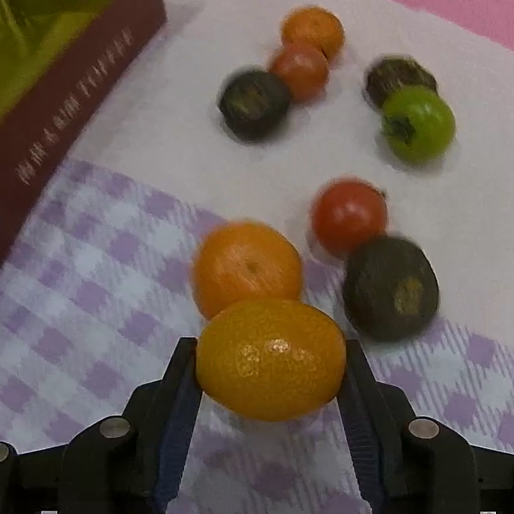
If a sideways scanning beam hits the yellow-orange citrus fruit at x=270, y=358 after the green tomato at x=415, y=116, is it travelling toward the right or left? left
If the red tomato at x=349, y=207 must leave the photo by the nearest side, which way does it travel, right or left? right
If the red tomato at x=349, y=207 and the yellow-orange citrus fruit at x=270, y=358 traded places in a tray, with the yellow-orange citrus fruit at x=270, y=358 moving to where the red tomato at x=349, y=207 is, which way in the image would the yellow-orange citrus fruit at x=270, y=358 move, left or right? right
If a background remover erased everything farther away than the nearer of the green tomato at x=415, y=116 and the yellow-orange citrus fruit at x=270, y=358, would the green tomato at x=415, y=116 be erased? yes
